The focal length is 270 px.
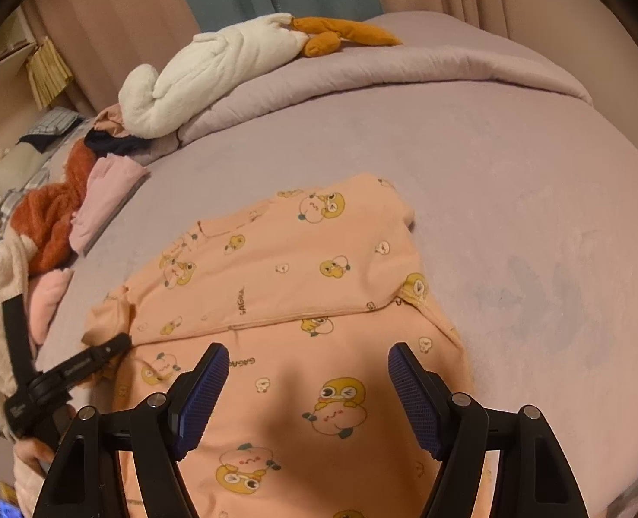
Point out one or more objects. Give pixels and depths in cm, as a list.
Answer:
- rolled duvet (398, 76): 41.2 cm
- peach baby garment (295, 279): 22.2 cm
- white plush duck (226, 67): 44.4 cm

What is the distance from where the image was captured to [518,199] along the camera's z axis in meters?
0.212

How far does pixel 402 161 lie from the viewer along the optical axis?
28.9 centimetres

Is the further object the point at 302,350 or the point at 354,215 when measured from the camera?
the point at 354,215

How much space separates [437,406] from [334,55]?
2.215 ft

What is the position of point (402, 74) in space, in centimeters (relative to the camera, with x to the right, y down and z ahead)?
(16.2, -35.8, 40.6)

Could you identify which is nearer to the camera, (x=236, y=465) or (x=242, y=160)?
(x=236, y=465)

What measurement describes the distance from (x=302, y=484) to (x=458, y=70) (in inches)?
25.64

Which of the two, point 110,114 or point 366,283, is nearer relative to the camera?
point 366,283

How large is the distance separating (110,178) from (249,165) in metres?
0.389

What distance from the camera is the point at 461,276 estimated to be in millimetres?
189

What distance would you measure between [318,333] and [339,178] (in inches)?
7.24

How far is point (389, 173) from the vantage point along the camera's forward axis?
28.1 centimetres

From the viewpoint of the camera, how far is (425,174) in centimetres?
26.6

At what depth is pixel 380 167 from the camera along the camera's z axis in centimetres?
29.2

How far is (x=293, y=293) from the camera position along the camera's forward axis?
215 mm

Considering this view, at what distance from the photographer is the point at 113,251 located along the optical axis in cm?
37.4

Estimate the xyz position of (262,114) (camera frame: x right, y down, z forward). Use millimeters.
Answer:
(-114, -305, 494)
